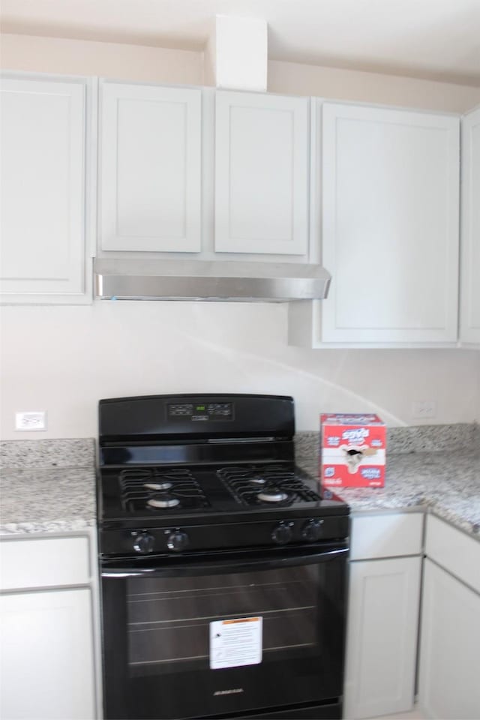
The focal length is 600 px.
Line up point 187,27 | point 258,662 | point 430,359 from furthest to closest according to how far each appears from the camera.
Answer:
point 430,359
point 187,27
point 258,662

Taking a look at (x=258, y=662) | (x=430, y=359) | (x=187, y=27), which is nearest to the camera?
(x=258, y=662)

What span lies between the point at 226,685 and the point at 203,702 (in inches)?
3.3

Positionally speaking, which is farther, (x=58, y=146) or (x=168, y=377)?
(x=168, y=377)

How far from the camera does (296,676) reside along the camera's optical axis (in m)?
1.86

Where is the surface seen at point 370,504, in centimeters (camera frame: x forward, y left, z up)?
(191, -41, -46)

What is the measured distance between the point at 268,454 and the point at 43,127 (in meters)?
1.41

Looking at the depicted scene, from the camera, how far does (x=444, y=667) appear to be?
1.86m

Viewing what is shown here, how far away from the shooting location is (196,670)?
178 centimetres

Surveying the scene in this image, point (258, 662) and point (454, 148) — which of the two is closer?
point (258, 662)

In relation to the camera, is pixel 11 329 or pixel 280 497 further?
pixel 11 329

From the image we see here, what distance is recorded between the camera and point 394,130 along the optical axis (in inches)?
86.4

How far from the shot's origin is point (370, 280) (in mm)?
2201

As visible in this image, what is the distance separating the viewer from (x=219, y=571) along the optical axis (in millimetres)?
1746

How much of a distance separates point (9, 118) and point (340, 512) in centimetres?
162

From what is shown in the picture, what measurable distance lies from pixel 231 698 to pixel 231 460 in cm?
82

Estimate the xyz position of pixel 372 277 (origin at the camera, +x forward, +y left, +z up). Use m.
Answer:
(2.20, -0.48, 0.30)

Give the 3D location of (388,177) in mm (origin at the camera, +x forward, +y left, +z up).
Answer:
(2193, -541, 664)

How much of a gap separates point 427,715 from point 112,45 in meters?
2.61

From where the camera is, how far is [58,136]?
6.43 feet

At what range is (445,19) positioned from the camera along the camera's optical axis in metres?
2.06

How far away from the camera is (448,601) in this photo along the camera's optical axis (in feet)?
5.98

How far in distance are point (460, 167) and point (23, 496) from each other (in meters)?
1.94
